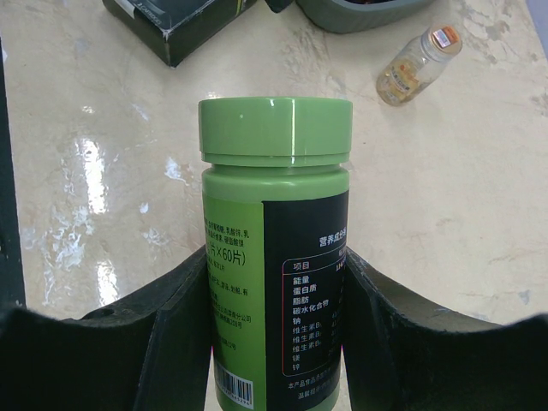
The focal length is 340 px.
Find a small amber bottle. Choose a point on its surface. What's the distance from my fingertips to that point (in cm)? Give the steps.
Where the fingertips would meet: pixel (277, 251), depth ~ 14.9 cm
Small amber bottle: pixel (419, 62), depth ~ 35.1 cm
Forward = object depth - fingertip depth = 35.1 - 14.9 = 20.2 cm
Right of the fingertips ~ 14.8 cm
Down from the fingertips ~ -17.4 cm
Straight-line distance = sqrt(forward**2 + right**2 + down**2) = sqrt(20.2**2 + 14.8**2 + (-17.4)**2) = 30.5 cm
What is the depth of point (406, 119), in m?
0.420
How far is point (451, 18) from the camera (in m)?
0.474
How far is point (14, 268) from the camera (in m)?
0.292
